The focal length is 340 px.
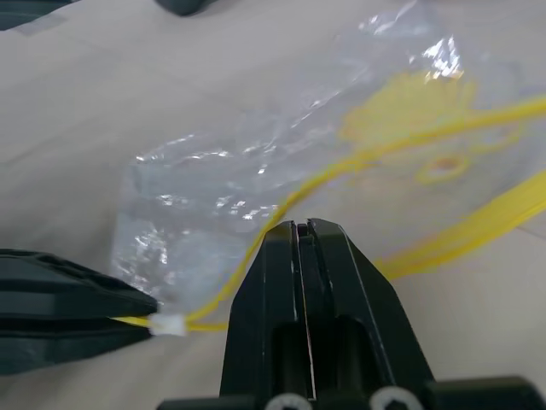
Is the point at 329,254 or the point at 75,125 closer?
the point at 329,254

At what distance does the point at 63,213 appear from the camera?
0.193 m

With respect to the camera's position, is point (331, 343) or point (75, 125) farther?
point (75, 125)

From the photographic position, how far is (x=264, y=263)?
7.2cm

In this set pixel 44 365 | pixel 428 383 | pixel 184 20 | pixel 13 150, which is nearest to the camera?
pixel 428 383

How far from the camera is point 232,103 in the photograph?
0.803 feet

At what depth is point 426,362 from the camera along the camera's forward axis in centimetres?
5.7

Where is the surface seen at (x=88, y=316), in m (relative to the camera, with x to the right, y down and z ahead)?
(-0.060, 0.037, 0.111)

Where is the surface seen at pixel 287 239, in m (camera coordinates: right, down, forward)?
(0.004, 0.008, 0.078)

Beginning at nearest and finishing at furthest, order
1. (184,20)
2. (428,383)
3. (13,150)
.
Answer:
(428,383)
(13,150)
(184,20)

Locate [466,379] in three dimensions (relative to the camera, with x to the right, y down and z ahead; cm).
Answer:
(3.0, 2.6, 5.0)

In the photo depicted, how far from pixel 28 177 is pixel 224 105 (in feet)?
0.457

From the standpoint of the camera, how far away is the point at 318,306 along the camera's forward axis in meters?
0.065

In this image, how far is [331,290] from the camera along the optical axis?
0.208ft

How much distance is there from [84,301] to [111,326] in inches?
0.48

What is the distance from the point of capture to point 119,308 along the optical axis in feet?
0.354

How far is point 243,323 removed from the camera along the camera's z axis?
0.203ft

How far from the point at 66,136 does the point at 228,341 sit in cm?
24.3

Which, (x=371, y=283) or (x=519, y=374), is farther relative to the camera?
(x=519, y=374)

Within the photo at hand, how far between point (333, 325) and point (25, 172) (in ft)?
0.791

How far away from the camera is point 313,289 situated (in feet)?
0.223

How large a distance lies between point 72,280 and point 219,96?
0.184 metres
